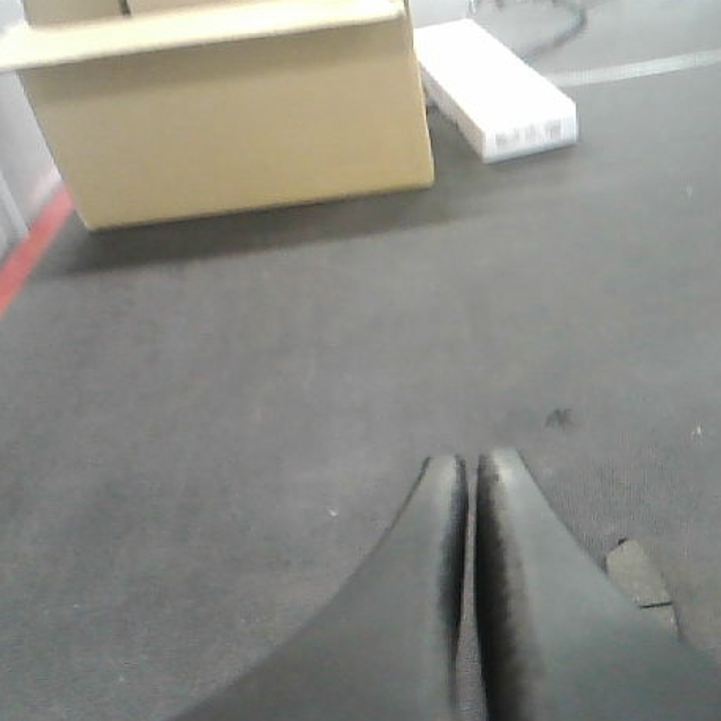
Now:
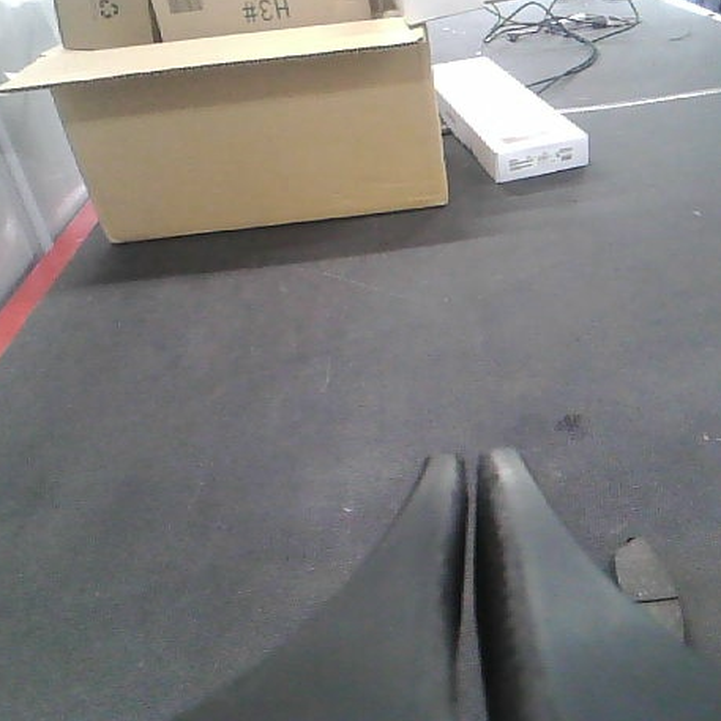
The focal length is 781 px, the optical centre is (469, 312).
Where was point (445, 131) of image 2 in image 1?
[430, 107]
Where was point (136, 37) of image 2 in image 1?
[103, 11]
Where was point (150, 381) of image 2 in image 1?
[129, 376]
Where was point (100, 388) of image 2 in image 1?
[77, 385]
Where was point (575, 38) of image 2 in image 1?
[563, 2]
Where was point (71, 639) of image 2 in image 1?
[50, 655]
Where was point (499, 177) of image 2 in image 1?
[486, 155]
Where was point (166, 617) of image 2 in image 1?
[147, 630]
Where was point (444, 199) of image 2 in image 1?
[429, 179]
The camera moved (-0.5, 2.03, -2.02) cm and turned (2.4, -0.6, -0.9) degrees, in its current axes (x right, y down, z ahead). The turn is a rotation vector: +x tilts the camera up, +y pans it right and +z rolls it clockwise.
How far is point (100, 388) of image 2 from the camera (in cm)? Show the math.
Same point in image 1: (77, 385)
Lens distortion: small
Without the rotation = (77, 385) rotated by (-2.4, 0.6, 0.9) degrees = (84, 412)
Parallax in y = 412 - 388 = 24 px
Pixels from centre = 412 - 312 = 100 px
Depth = (focal length · move down - pixels from centre · move ahead) / parallax = (781 · 2.03 - 100 · (-2.02)) / 24 = (1585.43 - (-202)) / 24 = 1787.43 / 24 = 74.5 cm
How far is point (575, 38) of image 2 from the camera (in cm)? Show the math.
Same point in image 1: (563, 2)
Lens distortion: small
Without the rotation = (563, 2) rotated by (-2.4, 0.6, 0.9) degrees = (574, 40)
Parallax in y = 40 - 38 = 2 px, too small to triangulate
Depth by eye ≈ 184.1 cm
